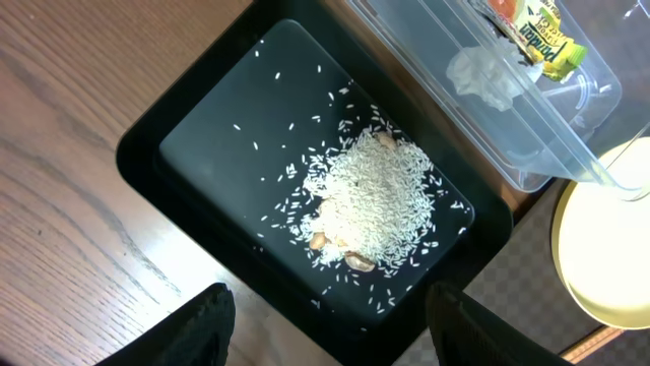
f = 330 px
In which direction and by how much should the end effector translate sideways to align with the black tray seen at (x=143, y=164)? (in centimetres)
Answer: Something like 14.3 cm left.
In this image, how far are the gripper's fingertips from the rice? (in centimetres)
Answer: Approximately 20.1 cm.
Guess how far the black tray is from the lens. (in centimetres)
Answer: Roughly 25.6 cm from the viewpoint.
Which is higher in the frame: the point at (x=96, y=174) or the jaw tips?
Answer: In the frame, the point at (x=96, y=174) appears higher than the jaw tips.
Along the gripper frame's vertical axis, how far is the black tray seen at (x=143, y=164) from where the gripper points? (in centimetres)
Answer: Move the gripper 2.7 cm down.
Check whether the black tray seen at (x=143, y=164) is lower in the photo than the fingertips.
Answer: No.
